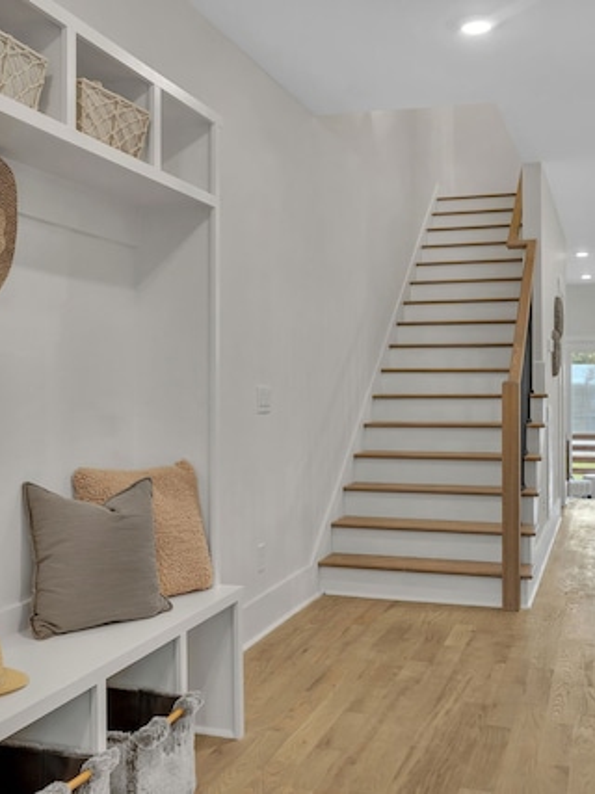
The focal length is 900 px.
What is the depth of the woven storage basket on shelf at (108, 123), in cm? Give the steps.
Edge pixels: (76, 100), (148, 136)
Physical size ≈ 21.3 cm
Size in the image = sqrt((148 - 76)^2 + (136 - 100)^2) = 80 px
Distance = focal length * physical size / size in the image = 900 * 21.3 / 80 = 239.6 cm
